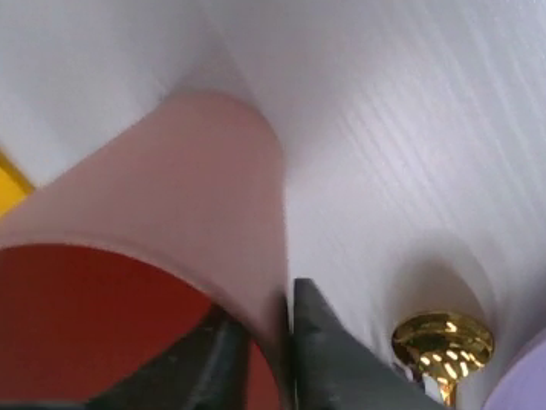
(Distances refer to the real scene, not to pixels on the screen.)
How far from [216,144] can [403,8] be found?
0.255ft

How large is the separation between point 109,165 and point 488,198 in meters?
0.142

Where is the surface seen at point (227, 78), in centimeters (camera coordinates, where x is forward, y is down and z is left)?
(22.2, -4.7, 1.7)

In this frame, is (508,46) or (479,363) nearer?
(508,46)

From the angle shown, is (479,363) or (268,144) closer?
(268,144)

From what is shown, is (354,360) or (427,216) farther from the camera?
(427,216)

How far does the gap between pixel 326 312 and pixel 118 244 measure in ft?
0.136

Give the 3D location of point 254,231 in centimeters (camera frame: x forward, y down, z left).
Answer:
(14.5, 0.6, 0.4)

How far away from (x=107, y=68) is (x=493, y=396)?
202 millimetres

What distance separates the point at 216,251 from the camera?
12.2 centimetres

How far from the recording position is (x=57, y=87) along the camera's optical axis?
0.792ft

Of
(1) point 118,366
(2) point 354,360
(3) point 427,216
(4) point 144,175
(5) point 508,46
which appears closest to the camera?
(2) point 354,360

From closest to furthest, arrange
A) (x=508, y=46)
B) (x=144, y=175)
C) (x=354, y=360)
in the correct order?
(x=354, y=360), (x=144, y=175), (x=508, y=46)

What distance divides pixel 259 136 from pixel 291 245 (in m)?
0.065

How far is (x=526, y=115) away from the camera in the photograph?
0.204m

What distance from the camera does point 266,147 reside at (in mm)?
209

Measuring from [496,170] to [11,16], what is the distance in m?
0.191

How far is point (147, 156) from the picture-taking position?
6.15 inches

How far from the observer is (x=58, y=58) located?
23.4cm

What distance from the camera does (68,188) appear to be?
137 millimetres

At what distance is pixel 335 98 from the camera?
21.7cm

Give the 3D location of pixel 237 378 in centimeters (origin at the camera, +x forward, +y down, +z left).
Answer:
(10.0, 2.9, 0.6)

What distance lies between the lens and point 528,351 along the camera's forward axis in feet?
0.754
